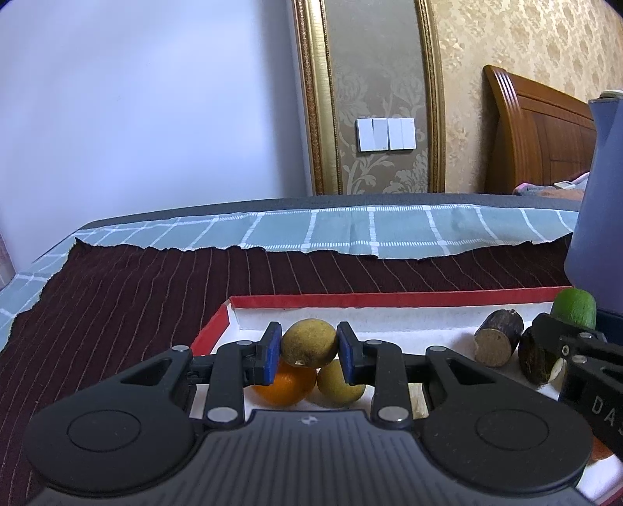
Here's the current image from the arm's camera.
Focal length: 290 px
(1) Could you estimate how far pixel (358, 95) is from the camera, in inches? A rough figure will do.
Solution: around 26in
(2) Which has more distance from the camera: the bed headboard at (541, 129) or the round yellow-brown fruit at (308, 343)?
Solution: the bed headboard
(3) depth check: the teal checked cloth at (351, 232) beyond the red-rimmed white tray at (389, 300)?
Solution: yep
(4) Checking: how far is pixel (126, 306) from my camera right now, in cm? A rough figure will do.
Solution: around 29cm
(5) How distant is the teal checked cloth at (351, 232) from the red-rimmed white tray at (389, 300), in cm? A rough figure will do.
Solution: around 20cm
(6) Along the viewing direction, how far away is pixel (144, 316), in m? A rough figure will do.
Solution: around 0.27m
